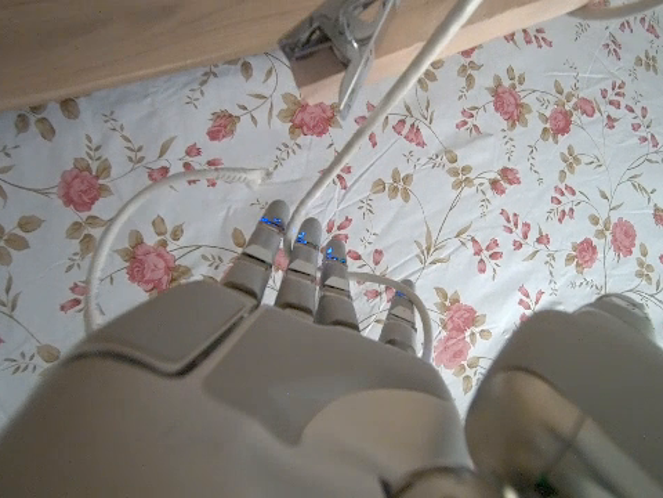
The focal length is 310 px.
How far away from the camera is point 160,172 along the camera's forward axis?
411mm

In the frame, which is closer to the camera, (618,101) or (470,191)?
(470,191)

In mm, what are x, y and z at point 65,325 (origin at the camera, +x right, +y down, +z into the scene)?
(-311, 84, 382)

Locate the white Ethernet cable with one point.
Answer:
[390,96]

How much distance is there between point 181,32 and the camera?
35.2cm

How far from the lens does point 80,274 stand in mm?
388

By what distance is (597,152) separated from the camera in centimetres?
52.9

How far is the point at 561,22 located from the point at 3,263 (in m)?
0.90

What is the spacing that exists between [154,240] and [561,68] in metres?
0.71

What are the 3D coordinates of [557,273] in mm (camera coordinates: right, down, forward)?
(386, 38, 494)

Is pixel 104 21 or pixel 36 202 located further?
pixel 36 202

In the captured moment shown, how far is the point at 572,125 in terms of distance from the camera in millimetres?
524

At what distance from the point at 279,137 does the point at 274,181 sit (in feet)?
0.19

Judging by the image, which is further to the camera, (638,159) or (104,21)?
(638,159)

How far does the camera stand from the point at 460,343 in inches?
18.02

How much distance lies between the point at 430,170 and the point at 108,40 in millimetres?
413

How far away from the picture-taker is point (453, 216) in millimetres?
472

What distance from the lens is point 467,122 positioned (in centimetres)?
48.8
